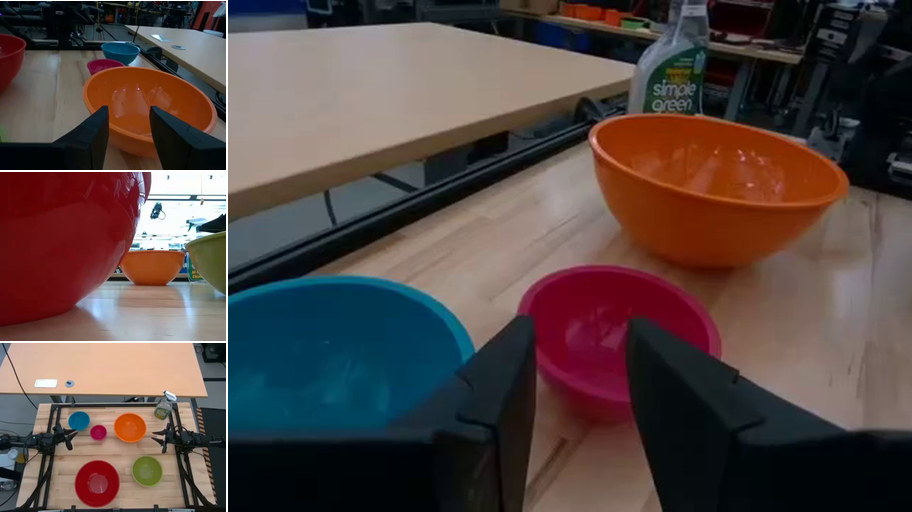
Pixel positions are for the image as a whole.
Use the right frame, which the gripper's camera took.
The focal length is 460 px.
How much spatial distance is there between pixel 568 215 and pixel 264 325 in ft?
1.02

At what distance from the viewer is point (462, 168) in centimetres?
55.5

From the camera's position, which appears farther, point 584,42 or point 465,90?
point 584,42

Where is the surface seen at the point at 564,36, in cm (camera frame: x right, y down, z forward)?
(-3.7, -143.3, 300.7)

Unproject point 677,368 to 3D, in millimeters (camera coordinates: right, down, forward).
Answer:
(18, 19, 79)

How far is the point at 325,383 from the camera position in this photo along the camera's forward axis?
0.817 ft

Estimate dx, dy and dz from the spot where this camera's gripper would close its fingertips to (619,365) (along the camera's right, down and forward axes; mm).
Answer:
(27, 52, 192)

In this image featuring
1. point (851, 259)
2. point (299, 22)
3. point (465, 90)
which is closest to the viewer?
point (851, 259)

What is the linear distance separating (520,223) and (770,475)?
0.42 m

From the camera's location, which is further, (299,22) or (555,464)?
(299,22)

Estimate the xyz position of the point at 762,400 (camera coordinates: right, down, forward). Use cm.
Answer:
(2.8, 2.1, 6.8)

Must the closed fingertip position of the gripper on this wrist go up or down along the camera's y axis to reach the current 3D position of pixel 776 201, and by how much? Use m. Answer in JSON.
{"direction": "up", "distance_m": 0.073}

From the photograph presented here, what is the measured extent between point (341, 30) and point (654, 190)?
3.457 feet

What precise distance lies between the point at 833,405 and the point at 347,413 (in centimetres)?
30.0

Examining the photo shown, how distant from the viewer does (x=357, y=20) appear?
3.10m

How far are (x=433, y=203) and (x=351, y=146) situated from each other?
0.393ft

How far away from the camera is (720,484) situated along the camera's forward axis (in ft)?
0.21

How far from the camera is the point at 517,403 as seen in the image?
0.07m

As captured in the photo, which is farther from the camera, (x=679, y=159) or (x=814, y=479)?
(x=679, y=159)

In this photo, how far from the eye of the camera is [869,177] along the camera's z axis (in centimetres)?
65.5

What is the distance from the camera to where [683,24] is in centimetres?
61.7

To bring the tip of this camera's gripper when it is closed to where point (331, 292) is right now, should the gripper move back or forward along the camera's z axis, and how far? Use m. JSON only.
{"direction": "forward", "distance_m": 0.137}

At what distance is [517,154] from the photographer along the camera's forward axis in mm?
582

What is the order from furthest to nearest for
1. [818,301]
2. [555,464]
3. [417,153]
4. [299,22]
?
[299,22]
[417,153]
[818,301]
[555,464]

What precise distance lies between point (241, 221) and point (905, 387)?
0.56m

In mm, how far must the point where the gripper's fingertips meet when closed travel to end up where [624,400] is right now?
127

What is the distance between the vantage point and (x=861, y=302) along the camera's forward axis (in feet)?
1.36
